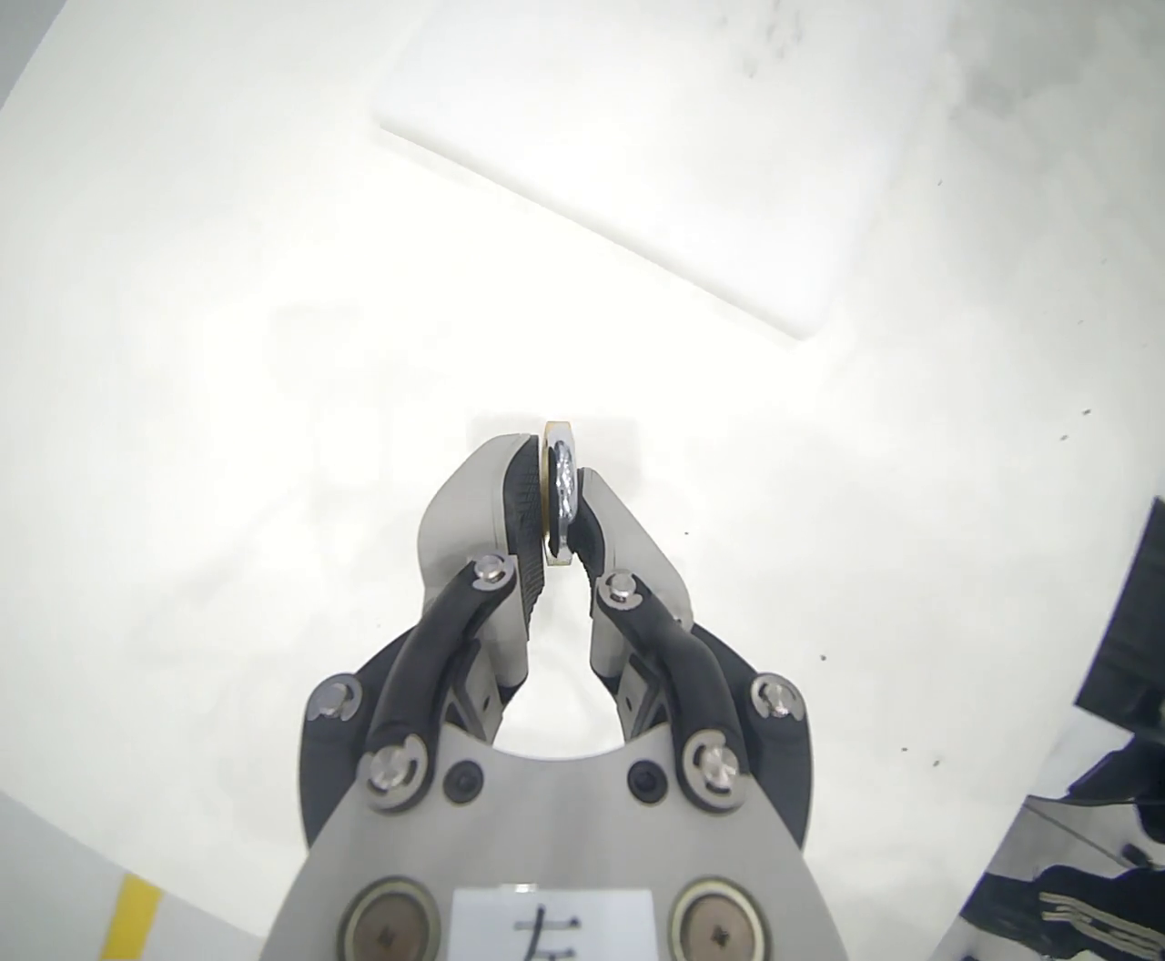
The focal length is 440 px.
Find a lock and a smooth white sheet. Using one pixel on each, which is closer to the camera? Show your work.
Lock: pixel (556, 490), depth ≈ 10.1 cm
Smooth white sheet: pixel (690, 163), depth ≈ 17.4 cm
Compare the depths: 10.1 < 17.4
Answer: lock
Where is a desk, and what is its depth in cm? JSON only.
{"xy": [228, 319], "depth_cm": 16.5}
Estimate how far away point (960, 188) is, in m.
0.185
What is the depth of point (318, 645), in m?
0.174
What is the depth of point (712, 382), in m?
0.180
